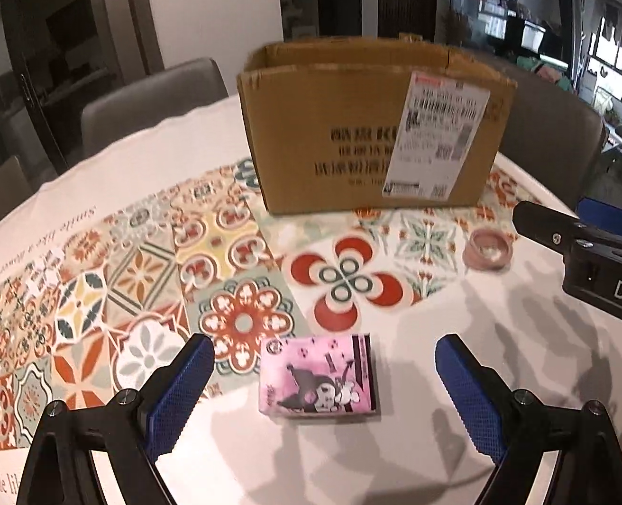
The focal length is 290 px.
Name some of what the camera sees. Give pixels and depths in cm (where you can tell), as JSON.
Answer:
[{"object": "open cardboard box", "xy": [373, 134], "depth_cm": 22.4}, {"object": "pink tissue pack", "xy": [319, 375], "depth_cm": 16.8}, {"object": "table", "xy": [162, 152], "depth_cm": 43.8}, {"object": "pink ring-shaped hair tie", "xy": [488, 248]}, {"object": "patterned tile runner", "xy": [139, 276], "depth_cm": 26.4}]

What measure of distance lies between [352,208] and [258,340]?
0.522 feet

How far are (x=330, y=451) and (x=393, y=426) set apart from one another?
0.148 feet

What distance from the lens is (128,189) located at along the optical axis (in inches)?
14.86

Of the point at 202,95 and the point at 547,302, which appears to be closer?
the point at 547,302

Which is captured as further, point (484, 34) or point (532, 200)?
point (484, 34)

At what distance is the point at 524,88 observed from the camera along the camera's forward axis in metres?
0.347

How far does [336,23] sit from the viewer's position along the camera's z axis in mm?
2447

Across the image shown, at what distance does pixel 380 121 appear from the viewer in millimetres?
213

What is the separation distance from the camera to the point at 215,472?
0.490ft

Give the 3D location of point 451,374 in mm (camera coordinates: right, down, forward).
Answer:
(53, 47, 95)

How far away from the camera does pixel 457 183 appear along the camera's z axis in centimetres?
26.3

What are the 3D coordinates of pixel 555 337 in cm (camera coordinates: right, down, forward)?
(21.6, 7.5, 18.3)

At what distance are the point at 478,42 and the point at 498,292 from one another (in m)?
3.385

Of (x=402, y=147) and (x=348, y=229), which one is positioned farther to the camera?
(x=348, y=229)

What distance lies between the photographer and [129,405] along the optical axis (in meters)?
0.066

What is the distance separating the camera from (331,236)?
0.910ft

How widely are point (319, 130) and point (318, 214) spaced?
97 millimetres
